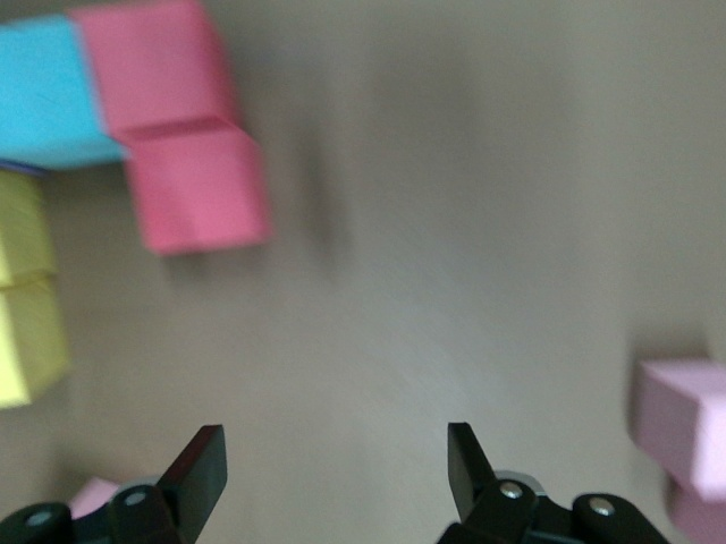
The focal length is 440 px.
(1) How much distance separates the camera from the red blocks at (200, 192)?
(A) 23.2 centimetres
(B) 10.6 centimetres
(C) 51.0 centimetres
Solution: A
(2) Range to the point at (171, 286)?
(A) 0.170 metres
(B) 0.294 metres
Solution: B
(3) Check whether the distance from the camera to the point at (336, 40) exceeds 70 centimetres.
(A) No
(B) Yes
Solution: A
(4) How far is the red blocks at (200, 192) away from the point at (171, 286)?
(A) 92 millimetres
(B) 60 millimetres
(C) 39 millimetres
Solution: A
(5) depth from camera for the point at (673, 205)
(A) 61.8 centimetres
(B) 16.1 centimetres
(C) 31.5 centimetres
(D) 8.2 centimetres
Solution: C
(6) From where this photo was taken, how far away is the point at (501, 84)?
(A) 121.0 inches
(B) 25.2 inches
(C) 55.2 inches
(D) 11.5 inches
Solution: D
